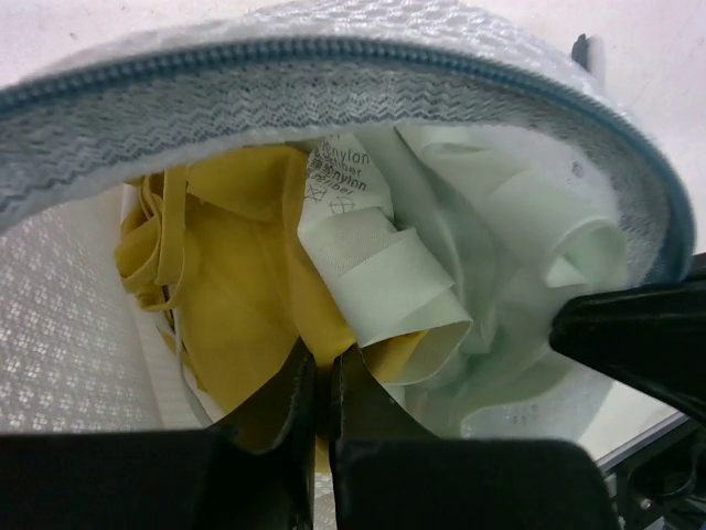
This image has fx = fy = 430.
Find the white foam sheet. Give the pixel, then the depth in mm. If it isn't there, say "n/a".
n/a
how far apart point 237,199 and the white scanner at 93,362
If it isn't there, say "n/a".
n/a
Point 137,329 or point 352,96, farther from camera?
point 137,329
Estimate depth: the yellow fabric bra at 233,310. If it isn't there, say "n/a".
Roughly 139 mm.
What distance is point 330,303 from the camera at?
About 116 mm.
